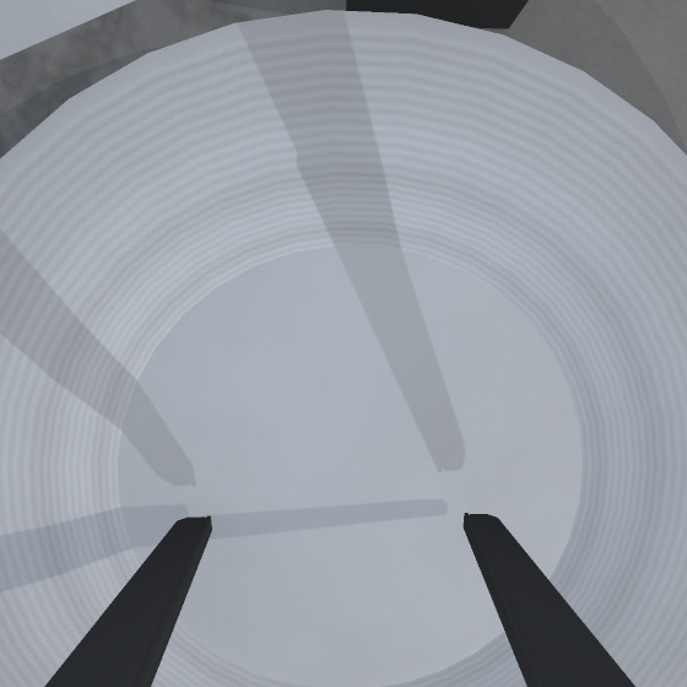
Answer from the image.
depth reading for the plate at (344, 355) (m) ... 0.111
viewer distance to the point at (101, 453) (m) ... 0.111
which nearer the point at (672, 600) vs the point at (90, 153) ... point at (90, 153)
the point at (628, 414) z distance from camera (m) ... 0.112
